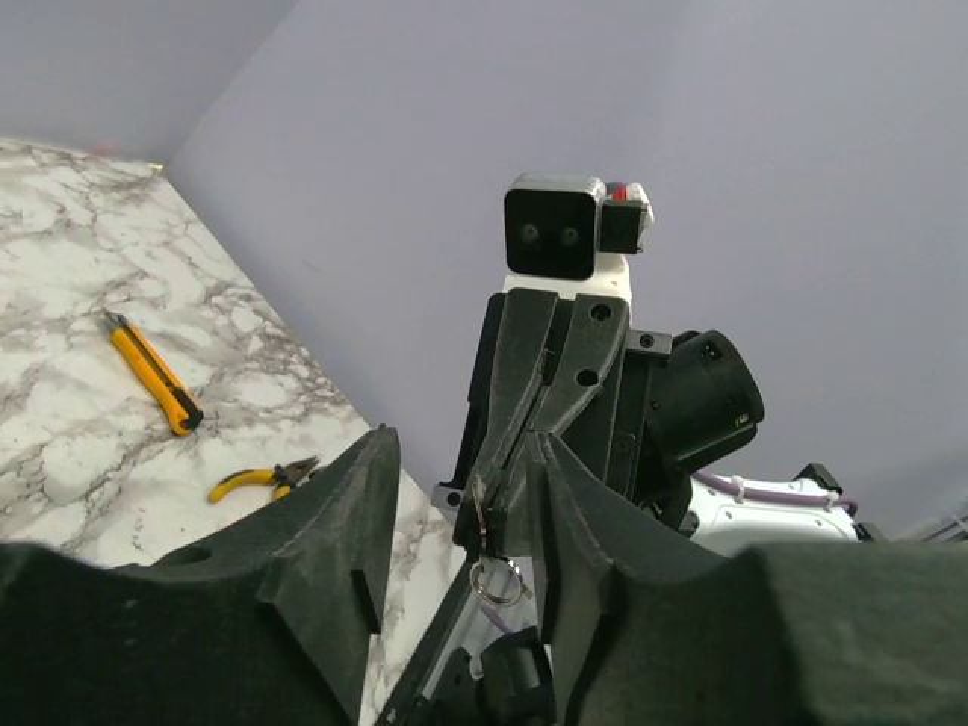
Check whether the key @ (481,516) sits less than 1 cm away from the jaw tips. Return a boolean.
False
